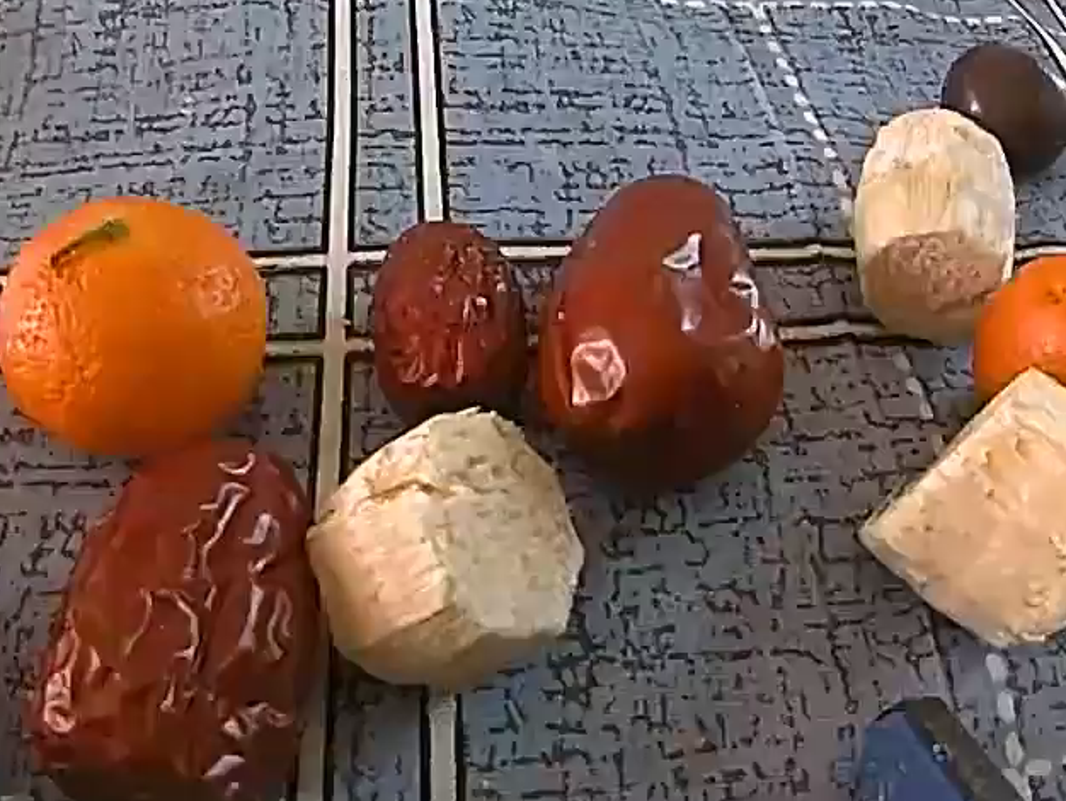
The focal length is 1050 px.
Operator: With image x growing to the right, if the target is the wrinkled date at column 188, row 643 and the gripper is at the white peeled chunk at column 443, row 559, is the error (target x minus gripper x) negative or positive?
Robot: negative
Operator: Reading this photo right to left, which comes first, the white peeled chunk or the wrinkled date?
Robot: the white peeled chunk
